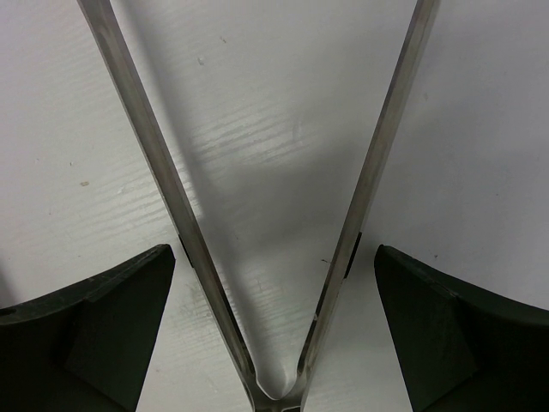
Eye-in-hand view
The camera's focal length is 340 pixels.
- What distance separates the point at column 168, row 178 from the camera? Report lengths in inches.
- Somewhere near 6.1 inches.
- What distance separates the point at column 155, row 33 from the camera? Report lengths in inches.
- Somewhere near 5.6 inches.
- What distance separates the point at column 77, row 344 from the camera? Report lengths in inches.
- Somewhere near 3.2 inches.
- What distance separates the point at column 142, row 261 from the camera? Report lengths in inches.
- Somewhere near 4.8 inches.
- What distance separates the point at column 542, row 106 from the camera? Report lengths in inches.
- Somewhere near 5.2 inches.
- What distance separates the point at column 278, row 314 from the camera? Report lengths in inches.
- Somewhere near 6.4 inches.
